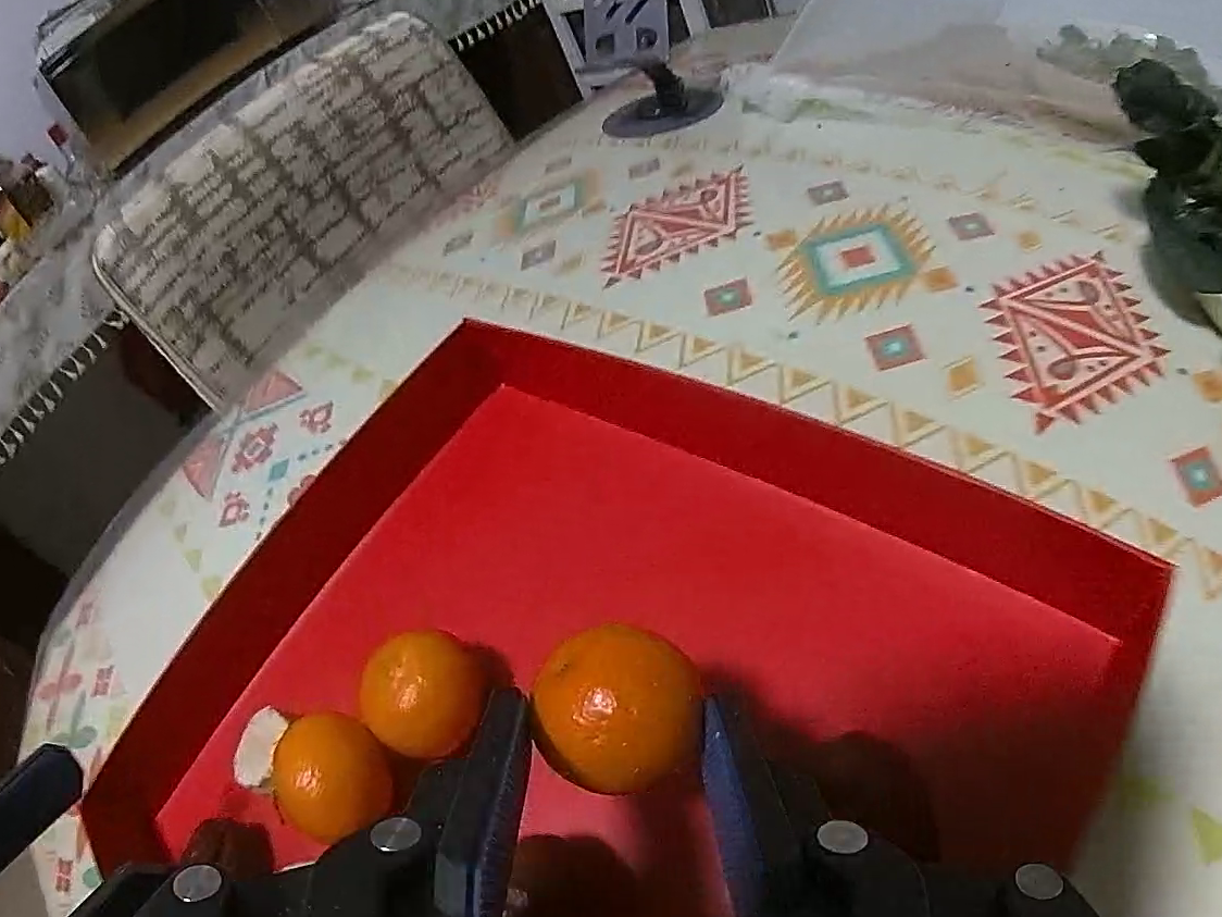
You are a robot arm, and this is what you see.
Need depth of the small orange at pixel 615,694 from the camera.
4.4 in

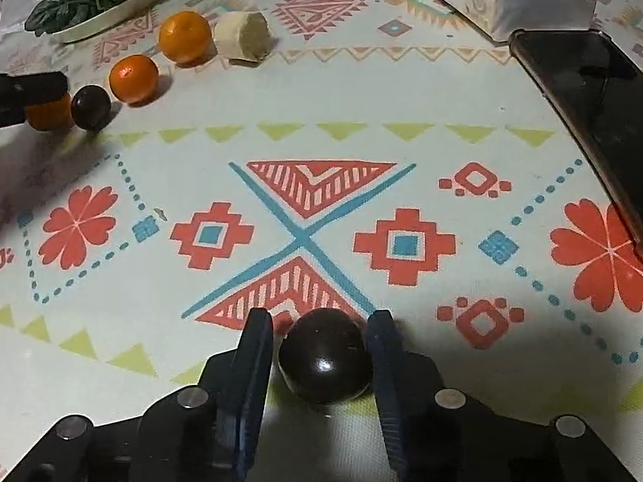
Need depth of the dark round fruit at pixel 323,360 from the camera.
4.1 in

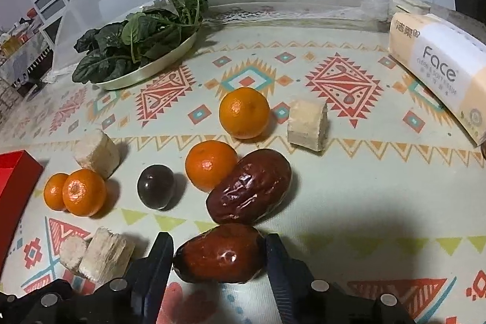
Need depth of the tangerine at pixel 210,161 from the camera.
5.4 in

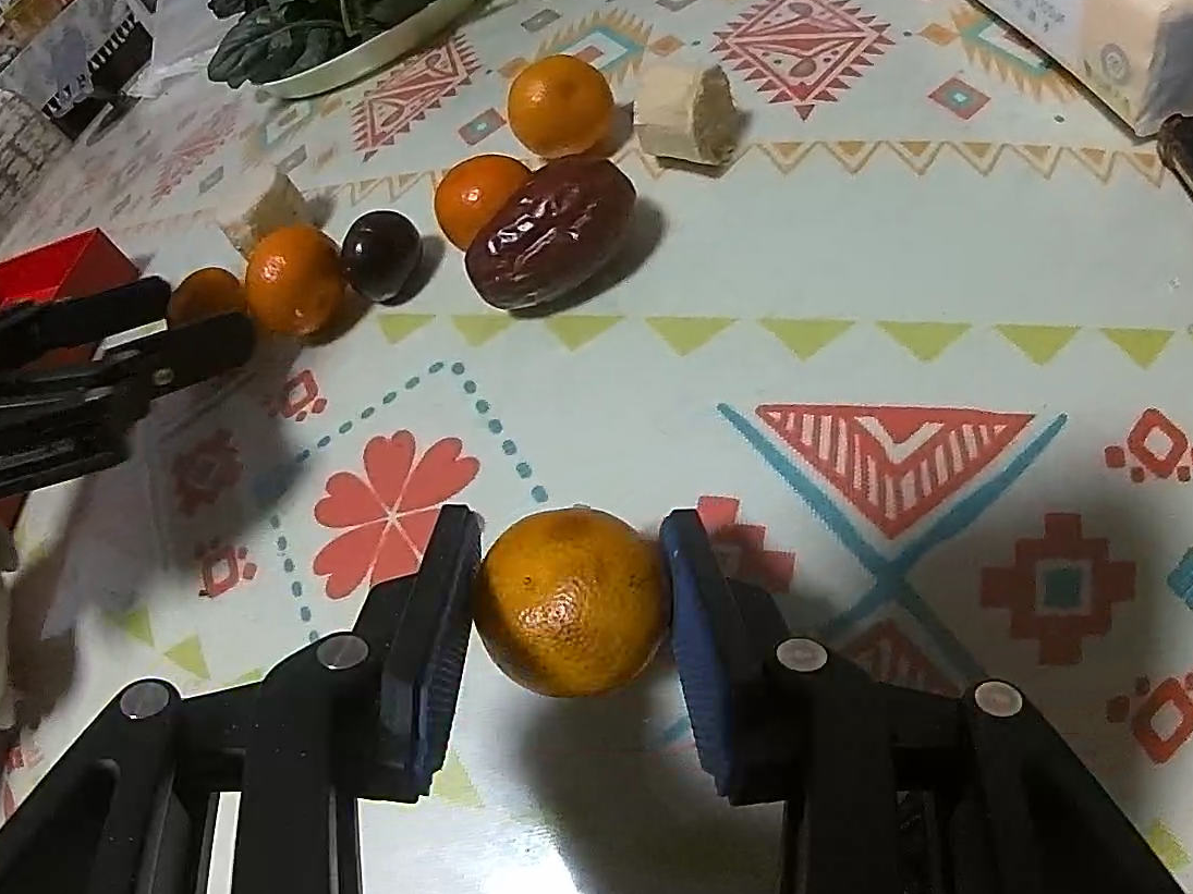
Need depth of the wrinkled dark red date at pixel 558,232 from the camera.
6.8 in

